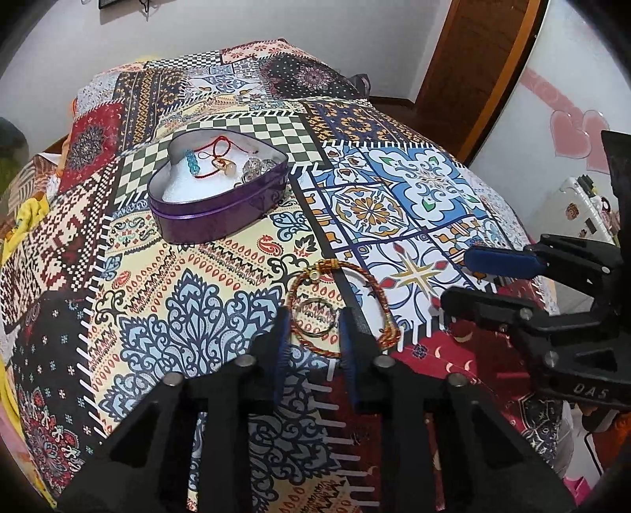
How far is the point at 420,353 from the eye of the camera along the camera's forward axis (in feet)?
0.38

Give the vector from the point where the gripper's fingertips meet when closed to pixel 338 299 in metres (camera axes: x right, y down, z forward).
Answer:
(0.013, -0.010, 0.004)

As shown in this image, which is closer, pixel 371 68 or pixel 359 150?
pixel 359 150

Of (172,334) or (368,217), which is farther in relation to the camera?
(368,217)

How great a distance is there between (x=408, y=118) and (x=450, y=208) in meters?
2.00

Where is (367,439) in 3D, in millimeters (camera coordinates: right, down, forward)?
(25, 89, 90)

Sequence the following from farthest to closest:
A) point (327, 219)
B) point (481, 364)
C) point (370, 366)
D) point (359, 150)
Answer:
point (359, 150), point (327, 219), point (481, 364), point (370, 366)

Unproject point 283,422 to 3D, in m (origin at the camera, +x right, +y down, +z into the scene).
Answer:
(-0.015, 0.078, 0.092)

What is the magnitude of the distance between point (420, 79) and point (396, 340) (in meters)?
2.27

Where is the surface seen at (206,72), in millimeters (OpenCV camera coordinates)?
(-305, -504, 476)

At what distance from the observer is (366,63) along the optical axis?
53.11 inches

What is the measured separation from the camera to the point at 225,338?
0.371 feet

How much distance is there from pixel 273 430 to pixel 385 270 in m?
0.11

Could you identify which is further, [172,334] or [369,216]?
[369,216]

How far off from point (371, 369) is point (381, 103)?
2.19 meters

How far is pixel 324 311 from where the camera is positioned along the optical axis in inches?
5.11

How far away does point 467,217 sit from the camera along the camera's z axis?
0.614 ft

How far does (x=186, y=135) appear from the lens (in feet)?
0.54

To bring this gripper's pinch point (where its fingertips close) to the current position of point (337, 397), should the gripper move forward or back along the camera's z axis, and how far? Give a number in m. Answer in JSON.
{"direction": "back", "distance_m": 0.028}

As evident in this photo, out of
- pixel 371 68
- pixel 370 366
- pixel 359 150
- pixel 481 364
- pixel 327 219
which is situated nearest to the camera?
pixel 370 366

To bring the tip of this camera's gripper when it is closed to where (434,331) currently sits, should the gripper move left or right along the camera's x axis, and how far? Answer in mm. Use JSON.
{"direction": "right", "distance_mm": 69}

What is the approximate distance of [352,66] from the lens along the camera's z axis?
4.408 ft

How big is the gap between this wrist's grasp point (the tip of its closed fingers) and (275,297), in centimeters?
2.5

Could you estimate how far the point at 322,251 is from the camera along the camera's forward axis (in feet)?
0.51

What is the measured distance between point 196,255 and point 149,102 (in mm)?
500

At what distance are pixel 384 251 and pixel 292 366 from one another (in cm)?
9.6

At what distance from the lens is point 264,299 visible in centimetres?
12.9
